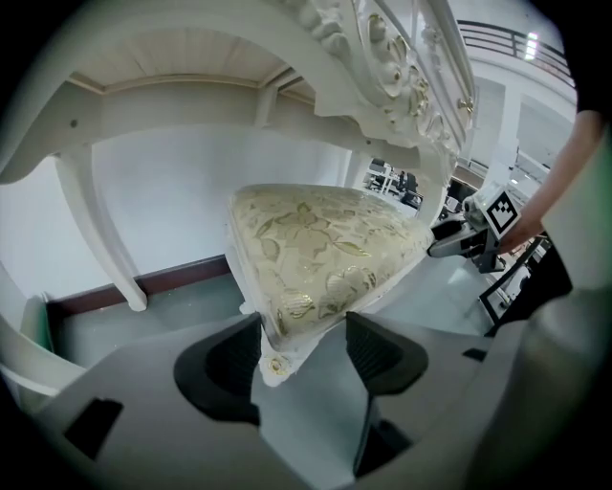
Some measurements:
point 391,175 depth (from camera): 171 in
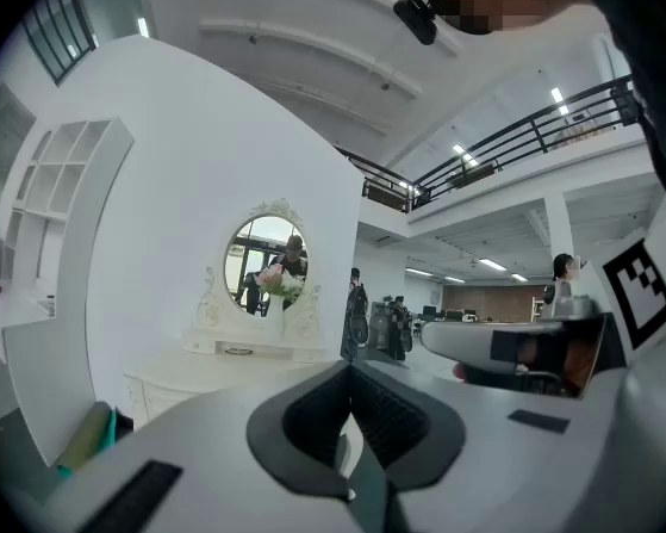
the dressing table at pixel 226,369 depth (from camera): 25 in
